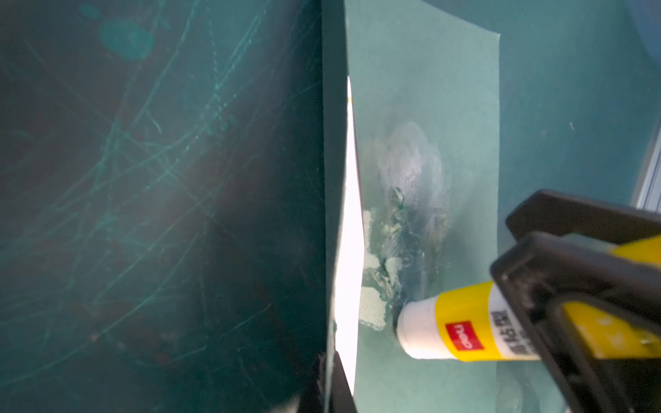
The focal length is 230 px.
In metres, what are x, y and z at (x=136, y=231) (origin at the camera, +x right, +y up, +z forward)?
(-0.060, -0.003, 0.072)

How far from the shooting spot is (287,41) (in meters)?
0.090

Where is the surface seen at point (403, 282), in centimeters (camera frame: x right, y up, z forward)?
(3.6, -2.8, 11.0)

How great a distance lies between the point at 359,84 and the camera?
3.94 inches

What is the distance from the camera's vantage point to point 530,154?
15.6 cm

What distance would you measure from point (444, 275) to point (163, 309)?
0.123m

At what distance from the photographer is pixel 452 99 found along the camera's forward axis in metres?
0.126

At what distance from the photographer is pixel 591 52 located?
189 mm

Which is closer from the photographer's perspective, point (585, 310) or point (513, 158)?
point (585, 310)

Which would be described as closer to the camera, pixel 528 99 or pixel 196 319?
pixel 196 319

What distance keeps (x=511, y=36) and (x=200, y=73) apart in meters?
0.184

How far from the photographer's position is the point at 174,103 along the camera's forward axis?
76 mm

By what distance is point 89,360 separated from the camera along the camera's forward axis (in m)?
0.068

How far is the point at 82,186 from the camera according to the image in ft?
0.221

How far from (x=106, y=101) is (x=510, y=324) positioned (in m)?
0.140

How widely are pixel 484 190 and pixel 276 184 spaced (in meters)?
0.123

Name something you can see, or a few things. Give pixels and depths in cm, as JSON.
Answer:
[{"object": "white sheet", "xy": [345, 250], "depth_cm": 9.6}, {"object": "glue stick", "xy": [461, 328], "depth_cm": 8.5}]

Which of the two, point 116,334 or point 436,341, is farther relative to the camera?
point 436,341
